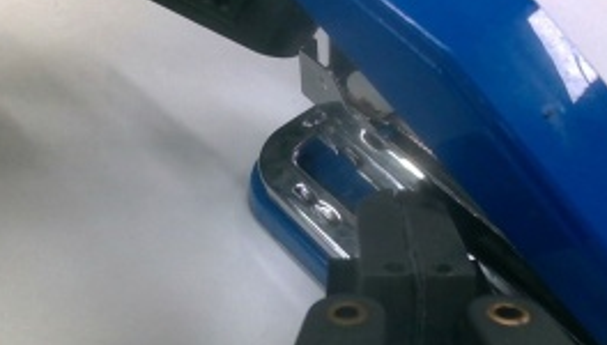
Could you tell me how far apart the spot at (x=205, y=327) and the spot at (x=260, y=72) really are? Reply in plain English.
Answer:
The estimated distance from the spot at (x=260, y=72) to the spot at (x=205, y=327) is 9.1 cm.
Find the distance between the spot at (x=304, y=309) and the camera. Reply in plain English.
Answer:
Looking through the camera, the spot at (x=304, y=309) is about 11.6 cm away.
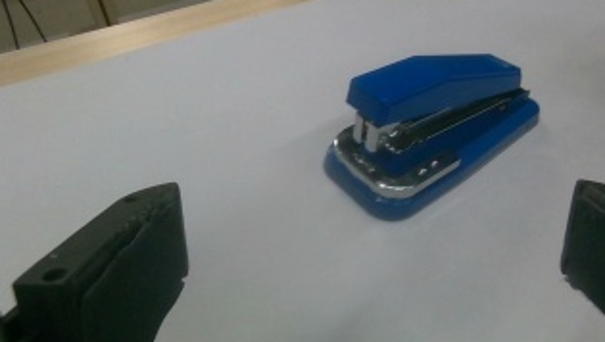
Could you tell me how far apart the spot at (x=269, y=296) and the spot at (x=419, y=2) really are? Reply in plain English.
Answer:
The estimated distance from the spot at (x=419, y=2) to the spot at (x=269, y=296) is 31.3 cm.
Find the distance between the spot at (x=438, y=198) and the camera. Reply in plain English.
Answer:
Looking through the camera, the spot at (x=438, y=198) is about 20.4 cm away.
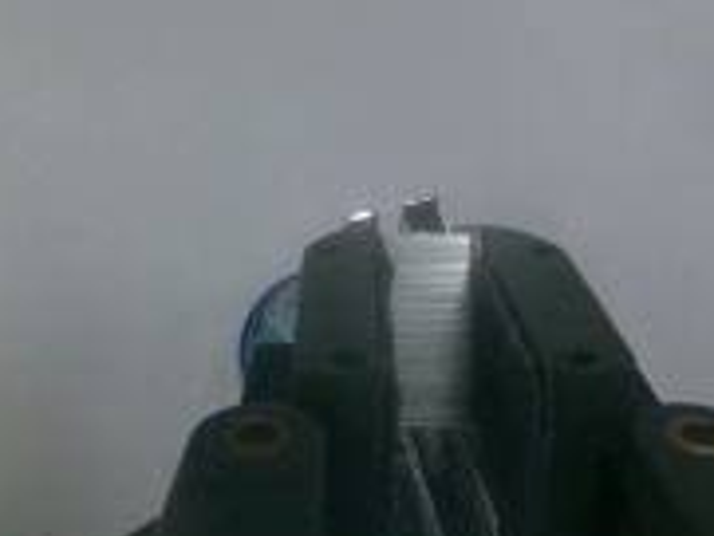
Could you tell me how far apart the spot at (x=526, y=455) and the spot at (x=495, y=238) really are? Reply in plain English.
Answer:
The estimated distance from the spot at (x=495, y=238) to the spot at (x=526, y=455) is 3.2 cm.
Find the distance between the spot at (x=526, y=455) and the camera. Reply in plain English.
Answer:
Looking through the camera, the spot at (x=526, y=455) is about 7.8 cm away.
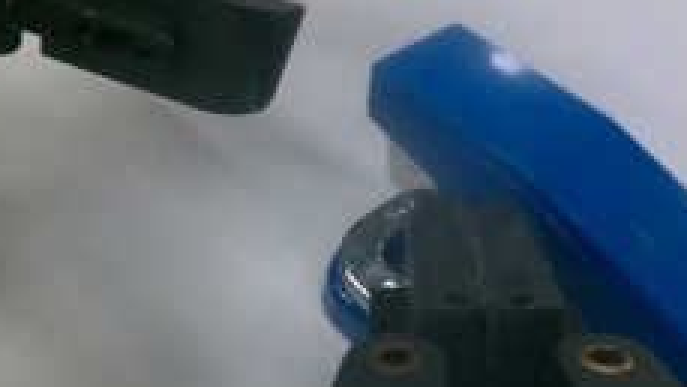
Could you tell me how far apart the spot at (x=40, y=274) and the spot at (x=424, y=10) really are? Reply in plain English.
Answer:
The estimated distance from the spot at (x=424, y=10) to the spot at (x=40, y=274) is 16.2 cm.
Find the distance between the spot at (x=34, y=334) and the camera. Reply in plain English.
Answer:
Looking through the camera, the spot at (x=34, y=334) is about 15.8 cm away.
